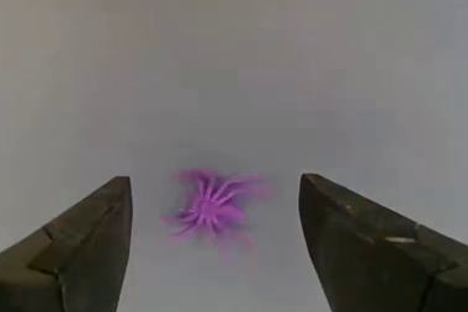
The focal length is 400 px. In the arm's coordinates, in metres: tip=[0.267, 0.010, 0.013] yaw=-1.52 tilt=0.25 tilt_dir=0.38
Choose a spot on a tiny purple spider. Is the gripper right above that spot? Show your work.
Tiny purple spider: at (212, 212)
Going straight down, the gripper lands at: (213, 186)
Offset right in the picture ≈ 0.000 m
Offset up in the picture ≈ -0.008 m
Picture right, in the arm's axes = (cos(yaw), sin(yaw)) = (cos(-1.52), sin(-1.52)) = (0.051, -0.999)
Picture up, in the arm's axes = (-sin(yaw), cos(yaw)) = (0.999, 0.051)
Move = offset right × picture right + offset up × picture up = 0.000 × (0.051, -0.999) + (-0.008) × (0.999, 0.051) = (-0.008, 0.000) m
Target = tip + move = (0.267, 0.010) + (-0.008, 0.000) = (0.259, 0.010) m
Distance to move = √((-0.008)² + 0.000²) = 0.008 m
Lined up (within 0.02 m)? 0.008 < 0.02, so yes
